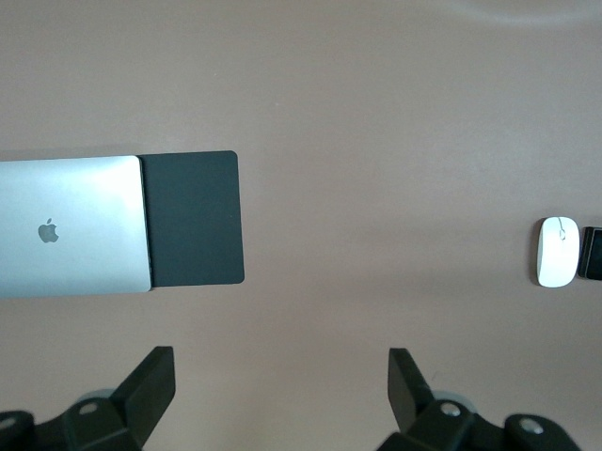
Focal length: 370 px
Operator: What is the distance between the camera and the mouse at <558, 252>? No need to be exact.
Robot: ~0.56 metres.
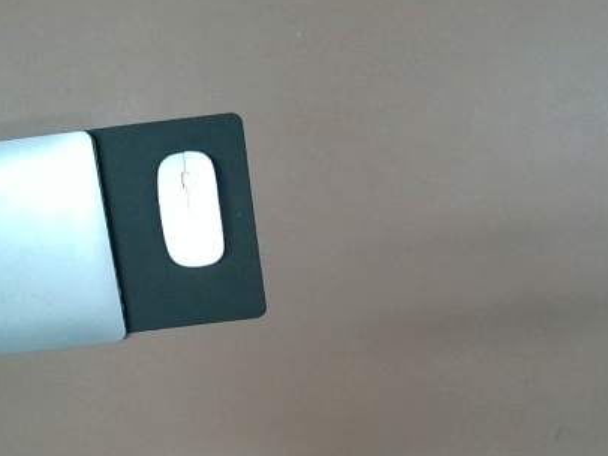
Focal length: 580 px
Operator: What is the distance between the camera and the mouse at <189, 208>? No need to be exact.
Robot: ~0.59 metres.
